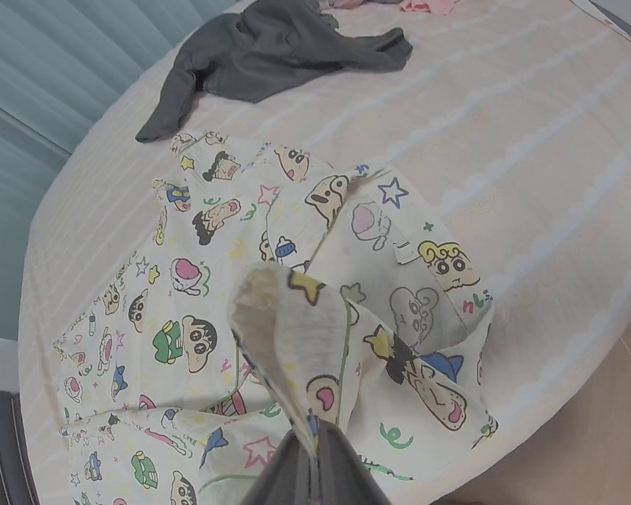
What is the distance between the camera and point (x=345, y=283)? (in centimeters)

20.1 cm

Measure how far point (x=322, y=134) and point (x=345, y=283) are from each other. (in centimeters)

17.7 cm

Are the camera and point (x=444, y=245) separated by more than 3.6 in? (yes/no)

yes

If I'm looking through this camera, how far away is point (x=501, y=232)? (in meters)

0.179 m

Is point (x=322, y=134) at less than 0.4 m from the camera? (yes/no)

yes

